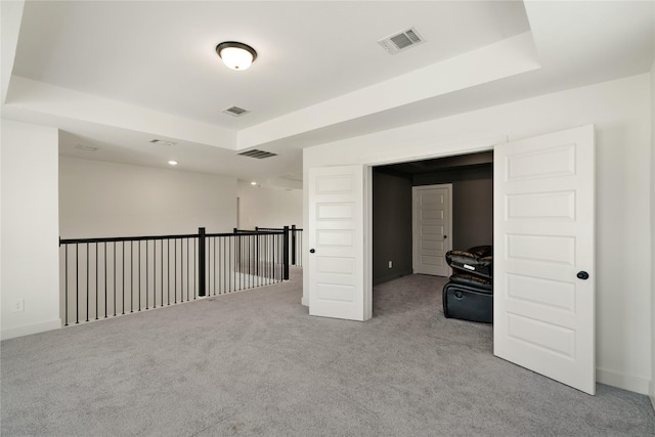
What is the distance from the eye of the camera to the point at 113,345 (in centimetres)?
320

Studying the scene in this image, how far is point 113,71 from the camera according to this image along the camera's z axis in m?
2.96

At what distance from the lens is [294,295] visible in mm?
5359

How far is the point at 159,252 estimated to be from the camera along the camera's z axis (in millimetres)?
7074

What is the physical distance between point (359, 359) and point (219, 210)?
6.33 metres

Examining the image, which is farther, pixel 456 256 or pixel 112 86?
pixel 456 256

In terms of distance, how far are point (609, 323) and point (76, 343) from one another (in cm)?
502

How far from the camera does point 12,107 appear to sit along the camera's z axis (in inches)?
122

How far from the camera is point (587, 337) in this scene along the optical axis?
2346mm

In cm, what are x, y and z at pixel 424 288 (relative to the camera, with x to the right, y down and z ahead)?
(183, 132, 583)

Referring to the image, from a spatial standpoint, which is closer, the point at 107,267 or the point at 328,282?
the point at 328,282

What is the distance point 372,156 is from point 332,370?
8.35 feet

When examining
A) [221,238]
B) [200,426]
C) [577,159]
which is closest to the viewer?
[200,426]

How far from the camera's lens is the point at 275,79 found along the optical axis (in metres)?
3.12

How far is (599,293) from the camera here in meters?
2.53

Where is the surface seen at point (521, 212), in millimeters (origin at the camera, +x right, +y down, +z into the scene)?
(1723, -55, 2738)

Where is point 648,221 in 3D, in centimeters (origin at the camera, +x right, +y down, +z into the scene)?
(245, 2, 235)

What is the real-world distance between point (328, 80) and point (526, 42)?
1.71m

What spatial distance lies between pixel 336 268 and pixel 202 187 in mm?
5088

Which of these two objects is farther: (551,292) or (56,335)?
(56,335)

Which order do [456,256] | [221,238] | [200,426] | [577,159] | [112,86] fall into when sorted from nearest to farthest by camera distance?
[200,426] → [577,159] → [112,86] → [456,256] → [221,238]

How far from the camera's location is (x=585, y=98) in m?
2.61

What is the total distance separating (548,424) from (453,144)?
8.17 ft
